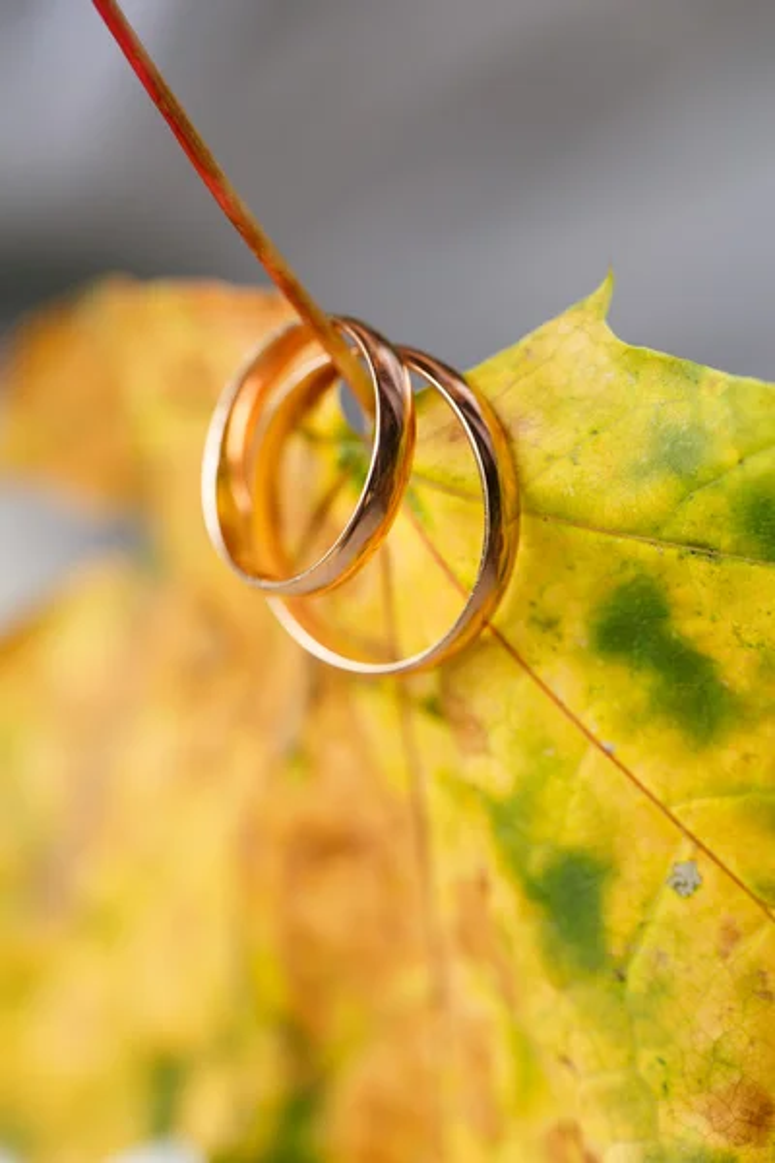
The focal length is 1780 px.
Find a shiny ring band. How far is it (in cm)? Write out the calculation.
Location: (493, 537)
Edges: (403, 673), (477, 394)
Span in pixels = √((477 - 403)² + (673 - 394)²) = 289 px
Real span ≈ 1.8 cm
Depth = focal length · real span / span in pixels = 1780 · 1.8 / 289 = 11.1 cm
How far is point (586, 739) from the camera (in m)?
0.110
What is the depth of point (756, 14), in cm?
11.8
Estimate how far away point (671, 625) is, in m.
0.106
